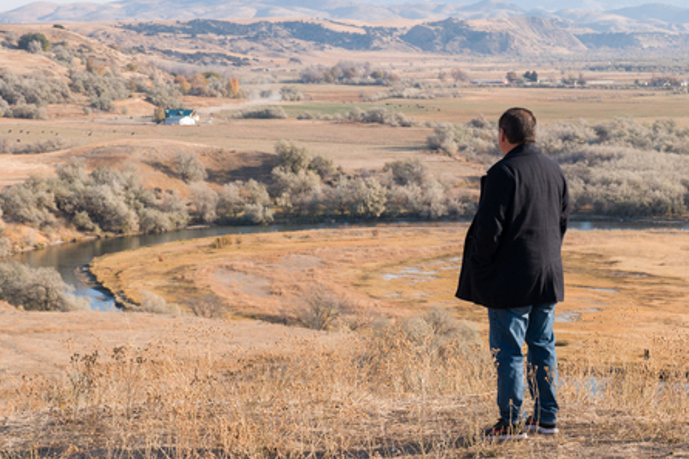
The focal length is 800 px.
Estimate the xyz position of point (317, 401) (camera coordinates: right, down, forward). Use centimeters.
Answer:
(-25, 157, 732)

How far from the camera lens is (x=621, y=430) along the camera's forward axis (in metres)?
6.44

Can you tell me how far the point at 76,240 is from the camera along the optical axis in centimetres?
4437

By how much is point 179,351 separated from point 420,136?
6337cm

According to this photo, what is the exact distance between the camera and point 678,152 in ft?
213

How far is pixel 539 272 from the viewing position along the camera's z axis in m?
5.71

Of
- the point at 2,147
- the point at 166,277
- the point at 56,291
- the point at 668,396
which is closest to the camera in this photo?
the point at 668,396

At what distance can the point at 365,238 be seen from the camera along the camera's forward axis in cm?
4344

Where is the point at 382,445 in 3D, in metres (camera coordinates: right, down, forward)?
(0.29, 1.67, 6.18)

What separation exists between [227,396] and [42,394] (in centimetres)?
292

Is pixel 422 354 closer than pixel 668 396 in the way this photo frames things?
No

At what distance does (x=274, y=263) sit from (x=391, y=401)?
2944cm

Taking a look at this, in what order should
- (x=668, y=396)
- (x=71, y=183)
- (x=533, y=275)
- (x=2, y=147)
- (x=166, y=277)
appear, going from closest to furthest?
(x=533, y=275) → (x=668, y=396) → (x=166, y=277) → (x=71, y=183) → (x=2, y=147)

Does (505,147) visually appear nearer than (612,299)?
Yes

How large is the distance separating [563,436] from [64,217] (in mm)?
43673

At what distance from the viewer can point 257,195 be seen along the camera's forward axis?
5147 centimetres

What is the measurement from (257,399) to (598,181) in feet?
165

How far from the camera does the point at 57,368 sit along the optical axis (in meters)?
15.9

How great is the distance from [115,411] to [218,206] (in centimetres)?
4434

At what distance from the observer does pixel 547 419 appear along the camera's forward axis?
6153mm

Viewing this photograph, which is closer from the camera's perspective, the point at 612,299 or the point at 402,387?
the point at 402,387

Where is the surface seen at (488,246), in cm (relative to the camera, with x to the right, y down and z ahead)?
(100, 12, 563)

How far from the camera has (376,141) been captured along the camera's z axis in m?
73.1
